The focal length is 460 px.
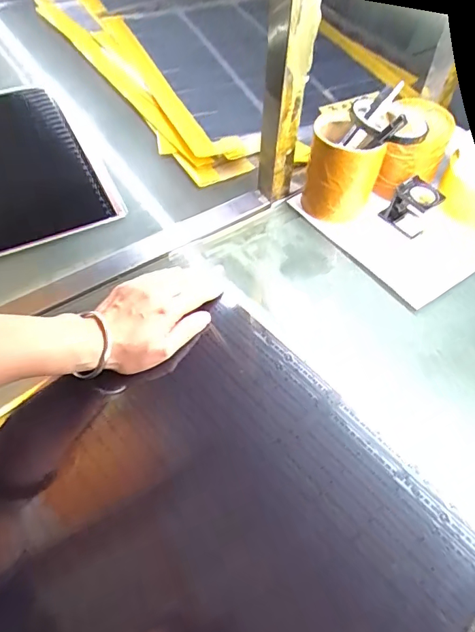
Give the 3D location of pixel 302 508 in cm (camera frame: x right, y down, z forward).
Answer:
(5.3, 15.7, 37.2)

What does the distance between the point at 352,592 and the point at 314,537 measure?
0.045 metres

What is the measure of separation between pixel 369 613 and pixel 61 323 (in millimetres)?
328

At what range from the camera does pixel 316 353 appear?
457 mm

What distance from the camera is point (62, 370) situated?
38.4cm

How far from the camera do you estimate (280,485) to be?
15.05 inches

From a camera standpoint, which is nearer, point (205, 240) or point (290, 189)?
point (205, 240)

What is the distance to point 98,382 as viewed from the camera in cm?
42.2

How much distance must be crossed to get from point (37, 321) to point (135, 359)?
8.7cm

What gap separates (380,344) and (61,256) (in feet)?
1.181

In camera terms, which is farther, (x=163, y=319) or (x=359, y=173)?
(x=359, y=173)

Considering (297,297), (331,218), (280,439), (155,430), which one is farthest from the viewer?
(331,218)

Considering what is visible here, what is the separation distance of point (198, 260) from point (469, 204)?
329 mm

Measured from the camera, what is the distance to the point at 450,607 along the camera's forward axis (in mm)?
323

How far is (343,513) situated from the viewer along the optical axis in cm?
36.0

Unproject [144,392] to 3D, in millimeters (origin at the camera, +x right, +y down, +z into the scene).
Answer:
(-91, 75, 450)

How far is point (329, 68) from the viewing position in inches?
28.83

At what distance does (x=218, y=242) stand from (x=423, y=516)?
345 millimetres

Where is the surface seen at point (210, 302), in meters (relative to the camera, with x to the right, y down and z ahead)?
(-0.028, -0.014, 0.470)

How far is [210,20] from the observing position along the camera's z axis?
816 mm

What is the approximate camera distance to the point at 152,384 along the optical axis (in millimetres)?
451

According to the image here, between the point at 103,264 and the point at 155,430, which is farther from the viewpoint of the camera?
the point at 103,264

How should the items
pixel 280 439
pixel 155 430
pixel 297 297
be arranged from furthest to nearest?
pixel 297 297 > pixel 155 430 > pixel 280 439
